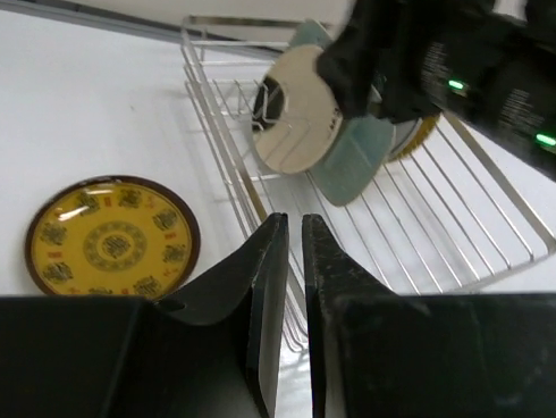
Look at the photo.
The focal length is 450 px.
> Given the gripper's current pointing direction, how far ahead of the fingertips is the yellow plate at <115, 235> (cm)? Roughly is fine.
About 14 centimeters, forward only.
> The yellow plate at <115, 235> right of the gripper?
no
